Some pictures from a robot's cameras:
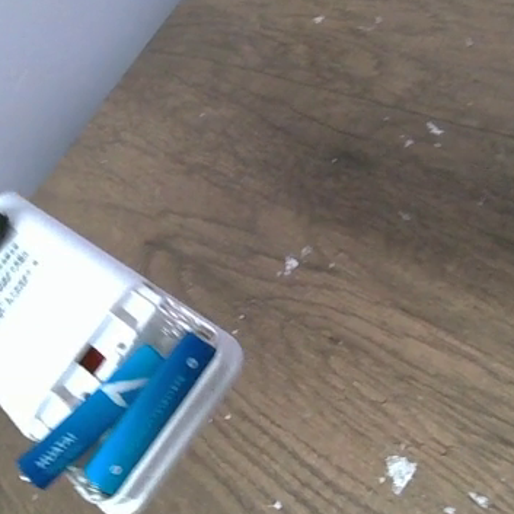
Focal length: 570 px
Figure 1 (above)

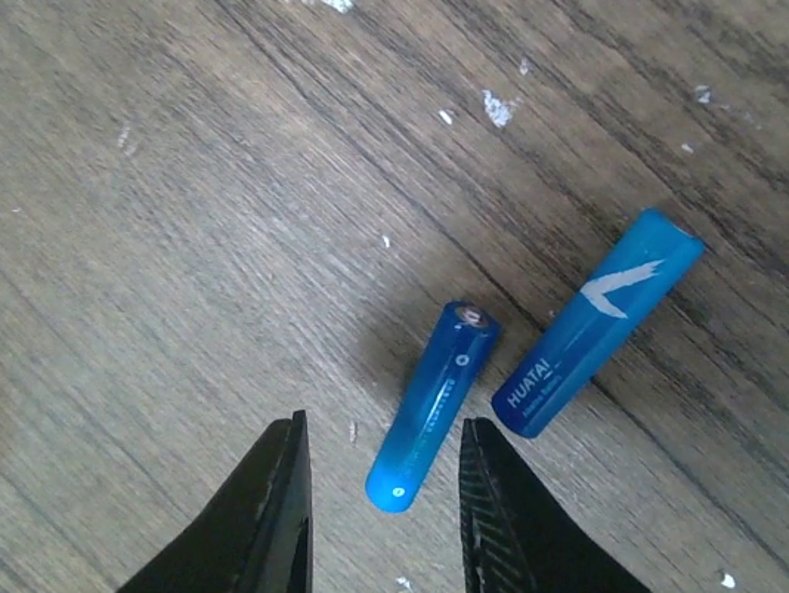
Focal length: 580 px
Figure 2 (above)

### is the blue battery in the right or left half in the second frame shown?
right

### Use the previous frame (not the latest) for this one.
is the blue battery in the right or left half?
left

